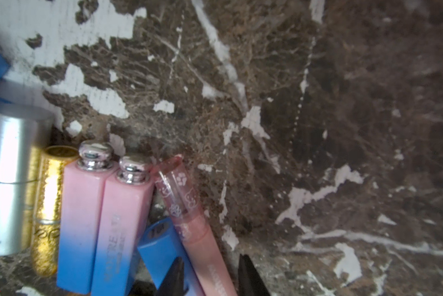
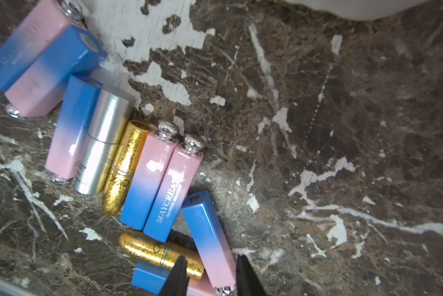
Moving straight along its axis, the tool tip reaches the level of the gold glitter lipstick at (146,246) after 0.040m.
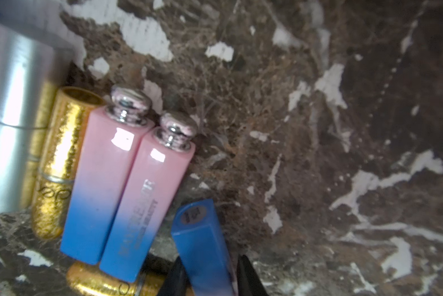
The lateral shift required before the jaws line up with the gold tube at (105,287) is 0.057m to the left.
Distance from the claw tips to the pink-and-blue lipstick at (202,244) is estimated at 0.017m.
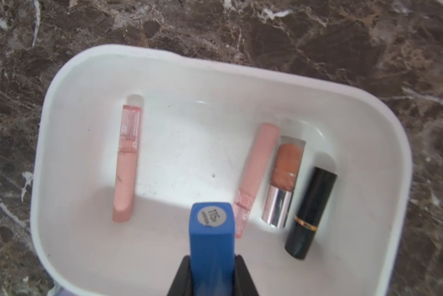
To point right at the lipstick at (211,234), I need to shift 0.000m to the left and 0.024m up.
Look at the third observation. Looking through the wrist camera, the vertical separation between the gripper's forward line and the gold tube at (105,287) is 0.023m down.
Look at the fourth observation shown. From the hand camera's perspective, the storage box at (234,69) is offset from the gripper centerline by 0.071m up.
